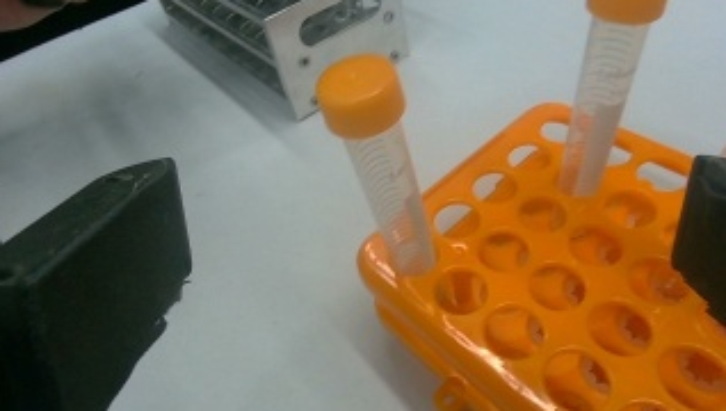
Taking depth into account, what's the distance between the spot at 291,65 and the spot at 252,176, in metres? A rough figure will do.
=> About 0.07 m.
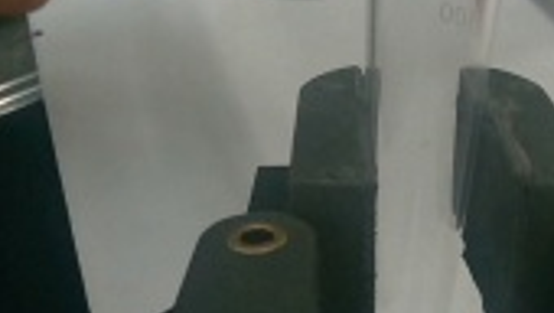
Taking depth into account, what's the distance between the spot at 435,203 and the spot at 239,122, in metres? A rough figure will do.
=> About 0.15 m.
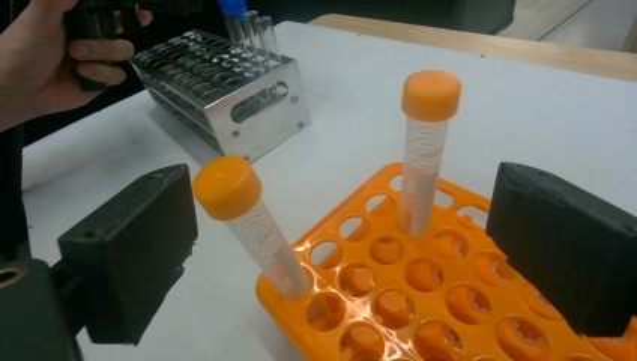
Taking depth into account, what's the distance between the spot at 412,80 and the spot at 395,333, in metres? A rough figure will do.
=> About 0.10 m.
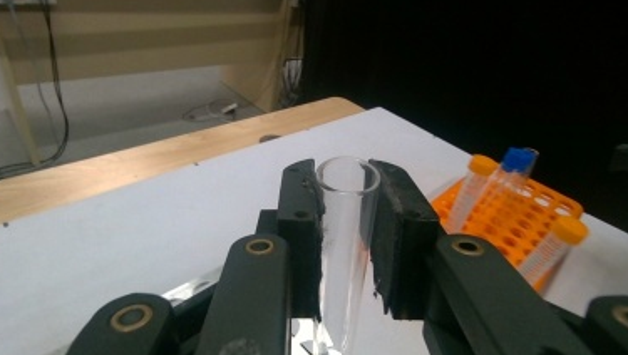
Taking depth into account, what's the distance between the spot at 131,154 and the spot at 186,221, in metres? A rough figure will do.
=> About 0.18 m.
